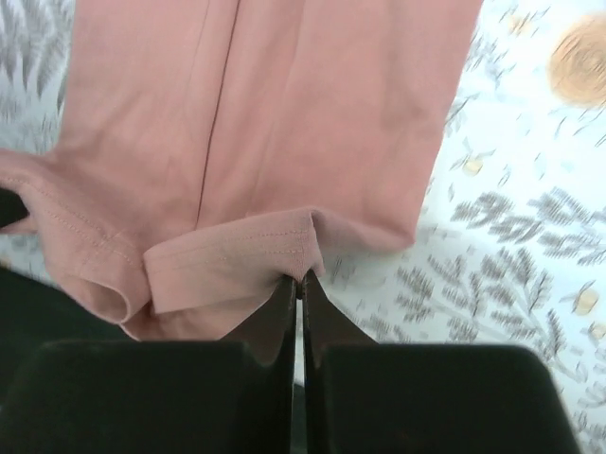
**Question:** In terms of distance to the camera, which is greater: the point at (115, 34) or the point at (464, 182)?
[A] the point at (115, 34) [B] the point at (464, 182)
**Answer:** [A]

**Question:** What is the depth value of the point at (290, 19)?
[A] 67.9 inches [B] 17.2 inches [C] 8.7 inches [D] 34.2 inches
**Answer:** [C]

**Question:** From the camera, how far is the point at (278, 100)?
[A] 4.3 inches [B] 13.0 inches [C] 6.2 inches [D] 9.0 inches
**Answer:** [D]

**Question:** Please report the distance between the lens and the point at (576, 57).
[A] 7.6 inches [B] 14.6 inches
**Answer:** [A]

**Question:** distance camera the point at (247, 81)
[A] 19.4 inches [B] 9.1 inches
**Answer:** [B]

